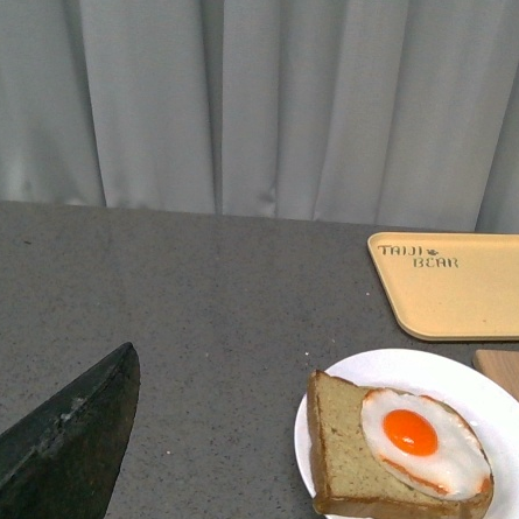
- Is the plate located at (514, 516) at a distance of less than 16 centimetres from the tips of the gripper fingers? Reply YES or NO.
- NO
